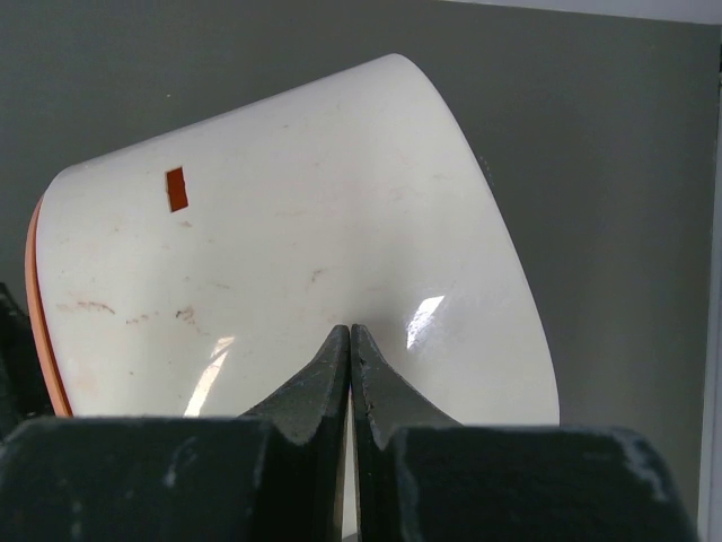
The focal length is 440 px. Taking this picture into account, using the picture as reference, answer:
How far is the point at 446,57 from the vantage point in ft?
1.366

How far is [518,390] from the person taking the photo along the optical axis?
14.3 cm

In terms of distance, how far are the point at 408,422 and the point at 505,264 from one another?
0.288ft

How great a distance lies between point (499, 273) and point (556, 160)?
309 millimetres

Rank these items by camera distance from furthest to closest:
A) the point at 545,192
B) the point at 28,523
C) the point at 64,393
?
the point at 545,192
the point at 64,393
the point at 28,523

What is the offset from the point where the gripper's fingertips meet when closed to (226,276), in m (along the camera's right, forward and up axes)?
(-0.042, 0.000, 0.020)

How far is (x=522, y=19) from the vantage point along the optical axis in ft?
1.362

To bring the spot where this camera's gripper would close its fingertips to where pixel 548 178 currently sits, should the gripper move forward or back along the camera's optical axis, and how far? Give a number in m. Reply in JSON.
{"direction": "forward", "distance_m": 0.255}

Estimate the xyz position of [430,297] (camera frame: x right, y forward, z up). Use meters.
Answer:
(0.023, 0.147, -0.007)

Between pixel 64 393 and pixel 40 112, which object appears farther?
pixel 40 112

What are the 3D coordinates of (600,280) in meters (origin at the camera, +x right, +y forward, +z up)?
(0.217, 0.397, -0.005)

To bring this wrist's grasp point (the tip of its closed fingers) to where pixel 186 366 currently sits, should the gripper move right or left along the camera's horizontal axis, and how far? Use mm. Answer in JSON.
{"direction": "left", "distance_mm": 54}

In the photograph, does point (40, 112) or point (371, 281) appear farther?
point (40, 112)

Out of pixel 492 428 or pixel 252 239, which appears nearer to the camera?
pixel 492 428

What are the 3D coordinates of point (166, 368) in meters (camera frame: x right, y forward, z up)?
(-0.065, 0.146, -0.031)

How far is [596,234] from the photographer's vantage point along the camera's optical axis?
0.400 meters

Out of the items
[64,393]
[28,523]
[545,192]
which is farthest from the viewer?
[545,192]

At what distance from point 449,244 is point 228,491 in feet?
0.416

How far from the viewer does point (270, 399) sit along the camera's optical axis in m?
0.086

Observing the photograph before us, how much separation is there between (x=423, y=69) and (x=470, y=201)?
316 mm

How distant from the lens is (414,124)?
0.156 metres

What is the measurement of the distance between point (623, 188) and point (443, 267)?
34.1 cm

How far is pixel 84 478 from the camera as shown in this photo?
3.1 centimetres

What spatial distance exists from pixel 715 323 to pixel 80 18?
664 millimetres

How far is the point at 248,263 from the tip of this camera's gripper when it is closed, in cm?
4.2

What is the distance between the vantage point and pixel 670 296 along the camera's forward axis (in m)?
0.394

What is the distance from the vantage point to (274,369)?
146 millimetres
